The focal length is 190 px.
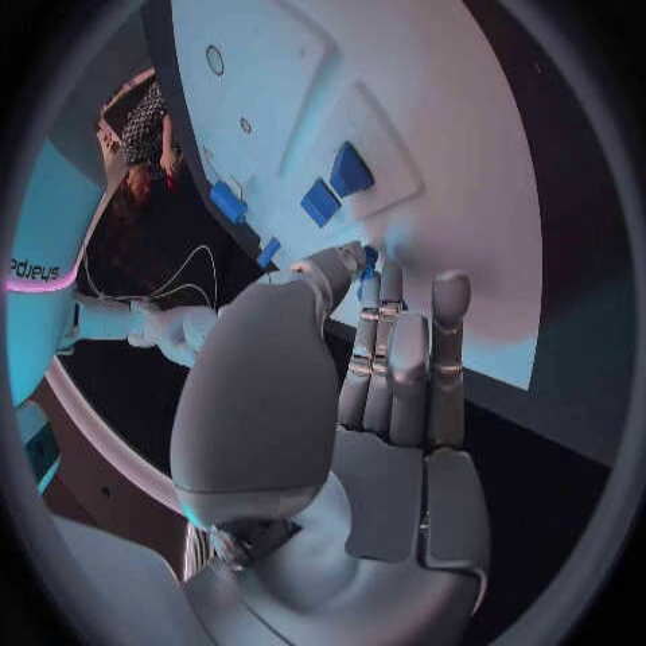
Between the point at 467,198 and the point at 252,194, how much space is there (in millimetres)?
239

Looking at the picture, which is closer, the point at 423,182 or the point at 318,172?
the point at 423,182

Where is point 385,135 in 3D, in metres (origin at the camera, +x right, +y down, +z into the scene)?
(0.028, -0.069, 0.064)

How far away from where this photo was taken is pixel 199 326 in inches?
12.77

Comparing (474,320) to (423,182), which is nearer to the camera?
(423,182)

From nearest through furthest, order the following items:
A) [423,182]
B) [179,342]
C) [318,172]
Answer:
[423,182] < [318,172] < [179,342]

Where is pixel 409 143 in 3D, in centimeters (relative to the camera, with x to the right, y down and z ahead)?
(3.9, -6.8, 6.4)

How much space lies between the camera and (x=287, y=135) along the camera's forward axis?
0.316ft

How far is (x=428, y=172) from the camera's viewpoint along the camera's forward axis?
0.227ft

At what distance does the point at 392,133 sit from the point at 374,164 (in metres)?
0.017

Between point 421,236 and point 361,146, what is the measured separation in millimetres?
57

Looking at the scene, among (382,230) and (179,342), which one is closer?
(382,230)

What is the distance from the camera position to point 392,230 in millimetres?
115

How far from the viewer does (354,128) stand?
7.0 cm

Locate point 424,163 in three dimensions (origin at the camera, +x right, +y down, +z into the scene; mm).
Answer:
(48, -62, 67)

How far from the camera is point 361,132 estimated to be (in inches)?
2.74

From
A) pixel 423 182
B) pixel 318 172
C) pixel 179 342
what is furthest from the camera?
pixel 179 342

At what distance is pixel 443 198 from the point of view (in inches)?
2.90

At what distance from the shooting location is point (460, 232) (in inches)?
3.12

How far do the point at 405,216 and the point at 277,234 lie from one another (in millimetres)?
207

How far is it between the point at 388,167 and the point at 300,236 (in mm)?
149

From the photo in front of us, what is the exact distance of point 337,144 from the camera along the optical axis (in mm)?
84

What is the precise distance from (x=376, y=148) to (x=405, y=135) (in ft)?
0.051
